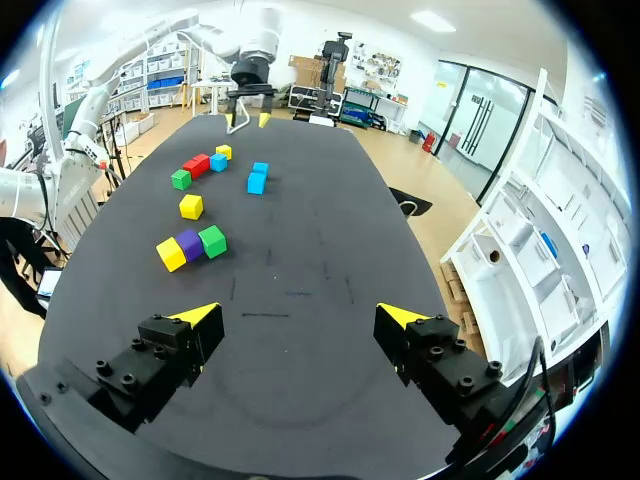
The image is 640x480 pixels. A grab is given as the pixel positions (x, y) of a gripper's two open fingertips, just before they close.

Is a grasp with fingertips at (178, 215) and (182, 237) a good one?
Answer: No

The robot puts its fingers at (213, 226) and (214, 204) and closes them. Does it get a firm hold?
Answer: No

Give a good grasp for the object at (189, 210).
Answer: [[170, 220], [214, 202]]

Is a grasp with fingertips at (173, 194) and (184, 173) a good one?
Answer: No

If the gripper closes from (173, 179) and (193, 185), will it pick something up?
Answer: Yes

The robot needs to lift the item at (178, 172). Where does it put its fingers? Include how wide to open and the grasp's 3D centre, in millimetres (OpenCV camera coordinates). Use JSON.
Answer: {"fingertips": [[166, 188], [197, 179]], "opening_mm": 70, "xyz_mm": [-257, -102, 378]}

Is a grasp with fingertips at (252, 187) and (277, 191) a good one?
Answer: No

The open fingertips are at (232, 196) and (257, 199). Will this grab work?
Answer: No

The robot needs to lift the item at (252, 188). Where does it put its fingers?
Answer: [[244, 185], [269, 189]]

